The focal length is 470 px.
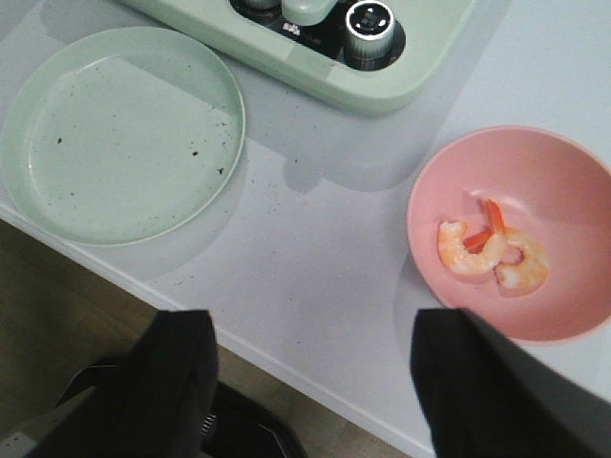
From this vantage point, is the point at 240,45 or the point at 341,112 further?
the point at 341,112

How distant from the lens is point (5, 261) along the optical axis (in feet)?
4.160

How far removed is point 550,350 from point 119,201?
31.6cm

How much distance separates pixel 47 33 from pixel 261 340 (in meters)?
0.329

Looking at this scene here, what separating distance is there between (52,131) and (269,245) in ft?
0.650

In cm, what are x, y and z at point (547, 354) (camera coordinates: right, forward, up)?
(15.5, 30.6, -8.8)

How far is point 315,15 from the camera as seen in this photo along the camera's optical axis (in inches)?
11.19

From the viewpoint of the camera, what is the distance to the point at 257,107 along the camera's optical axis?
375 millimetres

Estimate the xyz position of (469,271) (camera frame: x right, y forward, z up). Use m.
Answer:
(0.105, 0.308, -0.034)

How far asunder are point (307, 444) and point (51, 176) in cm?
87.6

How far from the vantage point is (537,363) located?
0.081 m

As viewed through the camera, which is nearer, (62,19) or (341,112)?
(341,112)

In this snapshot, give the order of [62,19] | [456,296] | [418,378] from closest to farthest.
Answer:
1. [418,378]
2. [456,296]
3. [62,19]

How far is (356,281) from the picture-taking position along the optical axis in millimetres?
327

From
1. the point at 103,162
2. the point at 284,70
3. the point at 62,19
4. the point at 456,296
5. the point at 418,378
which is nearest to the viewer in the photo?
the point at 418,378

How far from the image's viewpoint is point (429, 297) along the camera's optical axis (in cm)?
32.2

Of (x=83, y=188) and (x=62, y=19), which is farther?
(x=62, y=19)

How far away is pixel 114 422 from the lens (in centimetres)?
7.4

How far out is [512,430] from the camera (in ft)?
0.240

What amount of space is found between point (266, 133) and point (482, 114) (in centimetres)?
16.9

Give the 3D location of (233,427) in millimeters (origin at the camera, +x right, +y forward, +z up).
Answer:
(-167, 1033, -459)

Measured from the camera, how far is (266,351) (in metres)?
0.314

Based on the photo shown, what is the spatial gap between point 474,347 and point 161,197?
29.7cm
